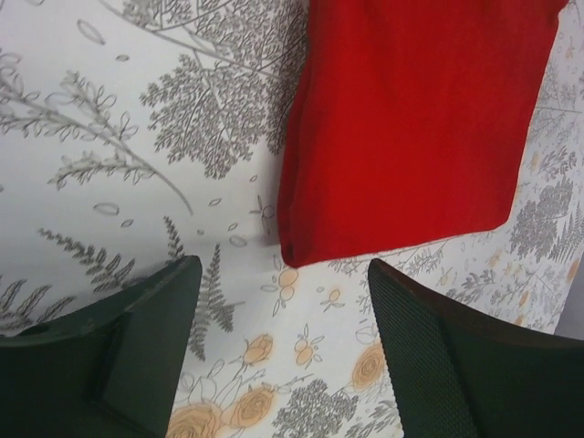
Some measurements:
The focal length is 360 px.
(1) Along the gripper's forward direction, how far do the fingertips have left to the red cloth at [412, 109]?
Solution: about 8.7 centimeters
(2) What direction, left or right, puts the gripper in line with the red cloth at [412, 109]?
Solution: right
